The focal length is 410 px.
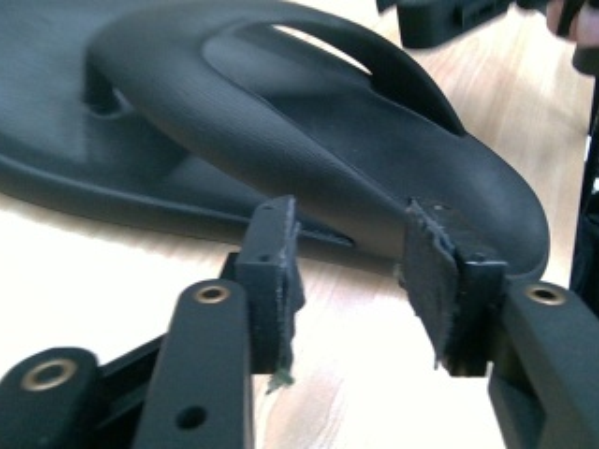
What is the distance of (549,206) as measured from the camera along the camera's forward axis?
26.9 centimetres

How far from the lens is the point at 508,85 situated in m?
0.30

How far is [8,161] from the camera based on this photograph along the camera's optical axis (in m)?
0.14

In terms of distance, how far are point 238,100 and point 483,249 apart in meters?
0.08

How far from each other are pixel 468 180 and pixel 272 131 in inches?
5.37

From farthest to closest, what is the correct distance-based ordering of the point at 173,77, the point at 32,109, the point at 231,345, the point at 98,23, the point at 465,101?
the point at 465,101
the point at 98,23
the point at 32,109
the point at 173,77
the point at 231,345

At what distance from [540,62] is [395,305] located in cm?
28.3

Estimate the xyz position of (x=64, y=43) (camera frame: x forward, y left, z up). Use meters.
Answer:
(0.170, 0.098, 0.075)

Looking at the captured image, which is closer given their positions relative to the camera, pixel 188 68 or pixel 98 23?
pixel 188 68

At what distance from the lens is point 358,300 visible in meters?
0.18

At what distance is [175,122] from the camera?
13.1 cm

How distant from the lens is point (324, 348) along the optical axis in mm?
168

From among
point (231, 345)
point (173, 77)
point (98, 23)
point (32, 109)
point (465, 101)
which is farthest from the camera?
point (465, 101)

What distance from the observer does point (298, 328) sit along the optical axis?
0.17 meters

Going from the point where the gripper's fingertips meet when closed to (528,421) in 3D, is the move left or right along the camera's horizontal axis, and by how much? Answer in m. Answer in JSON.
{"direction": "right", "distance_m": 0.022}

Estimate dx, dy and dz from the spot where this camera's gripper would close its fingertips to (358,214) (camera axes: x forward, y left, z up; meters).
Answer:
(0.027, -0.007, 0.010)

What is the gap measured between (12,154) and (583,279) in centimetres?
32.3

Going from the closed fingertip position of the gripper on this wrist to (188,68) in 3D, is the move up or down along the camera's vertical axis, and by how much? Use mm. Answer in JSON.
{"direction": "up", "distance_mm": 56}

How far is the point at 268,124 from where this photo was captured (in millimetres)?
119

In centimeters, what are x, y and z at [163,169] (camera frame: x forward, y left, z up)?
(15.8, 5.2, 2.1)

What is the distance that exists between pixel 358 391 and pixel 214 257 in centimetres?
8.1

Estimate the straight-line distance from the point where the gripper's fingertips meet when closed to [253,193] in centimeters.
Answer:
6.5

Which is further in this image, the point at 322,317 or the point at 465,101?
the point at 465,101

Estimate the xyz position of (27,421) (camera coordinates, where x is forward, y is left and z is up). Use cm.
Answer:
(4.9, 3.3, -2.4)

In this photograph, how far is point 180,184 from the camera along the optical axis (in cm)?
15.7

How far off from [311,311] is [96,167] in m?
0.10

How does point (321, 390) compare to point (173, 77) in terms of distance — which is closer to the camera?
point (173, 77)
